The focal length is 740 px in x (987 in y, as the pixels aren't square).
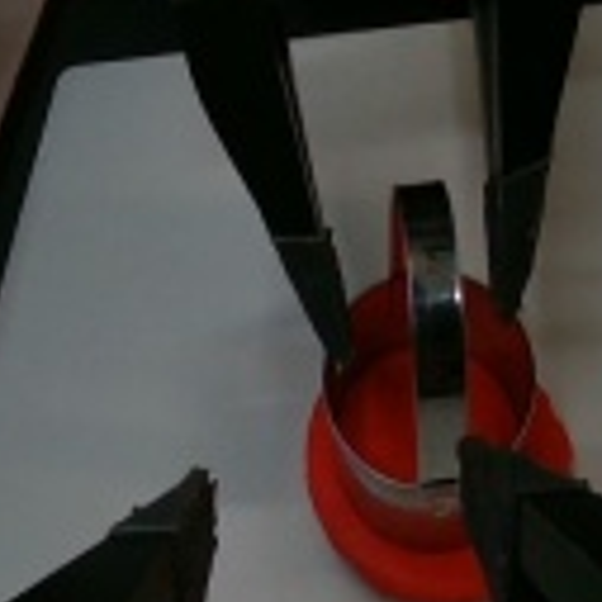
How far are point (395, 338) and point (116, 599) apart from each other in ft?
0.420

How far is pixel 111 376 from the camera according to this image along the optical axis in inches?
9.58

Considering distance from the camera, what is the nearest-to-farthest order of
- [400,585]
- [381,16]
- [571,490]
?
[571,490], [400,585], [381,16]

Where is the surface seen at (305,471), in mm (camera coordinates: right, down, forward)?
(1, 37, 214)

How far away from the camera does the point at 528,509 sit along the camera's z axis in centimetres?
11.2

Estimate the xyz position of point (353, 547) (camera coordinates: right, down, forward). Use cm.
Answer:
(1.4, 4.8, 19.1)

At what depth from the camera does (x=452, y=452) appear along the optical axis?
6.80 inches

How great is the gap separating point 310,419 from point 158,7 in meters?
0.201

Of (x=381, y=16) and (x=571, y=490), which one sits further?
(x=381, y=16)

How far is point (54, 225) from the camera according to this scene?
0.931 ft

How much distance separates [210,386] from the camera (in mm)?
236

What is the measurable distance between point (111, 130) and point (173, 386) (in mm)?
107

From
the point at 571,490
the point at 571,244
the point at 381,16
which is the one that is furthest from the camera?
the point at 381,16

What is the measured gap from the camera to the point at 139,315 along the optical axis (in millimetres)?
255

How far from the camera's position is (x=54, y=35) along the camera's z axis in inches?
13.96

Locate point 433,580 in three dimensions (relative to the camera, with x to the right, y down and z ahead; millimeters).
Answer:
(33, 53, 183)

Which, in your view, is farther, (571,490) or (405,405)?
(405,405)

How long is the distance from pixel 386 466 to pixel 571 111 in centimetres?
14.0

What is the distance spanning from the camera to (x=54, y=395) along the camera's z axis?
0.798 feet

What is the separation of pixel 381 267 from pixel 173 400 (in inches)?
3.00

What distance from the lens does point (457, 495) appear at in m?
0.177

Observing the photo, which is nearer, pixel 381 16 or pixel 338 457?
pixel 338 457

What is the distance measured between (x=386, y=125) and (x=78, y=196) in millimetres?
120
